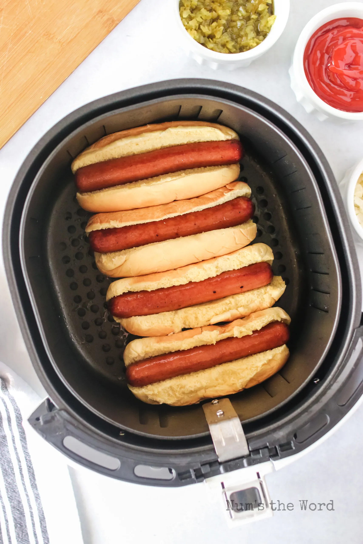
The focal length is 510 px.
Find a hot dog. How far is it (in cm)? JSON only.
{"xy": [197, 292], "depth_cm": 42.4}
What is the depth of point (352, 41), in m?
0.41
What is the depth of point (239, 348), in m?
0.42
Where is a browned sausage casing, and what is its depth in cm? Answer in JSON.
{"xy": [157, 164], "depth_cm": 42.1}
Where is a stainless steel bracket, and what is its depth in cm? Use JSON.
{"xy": [226, 429], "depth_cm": 37.3}
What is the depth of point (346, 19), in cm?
42.2
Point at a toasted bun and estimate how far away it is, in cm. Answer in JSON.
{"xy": [200, 336], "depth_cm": 42.5}
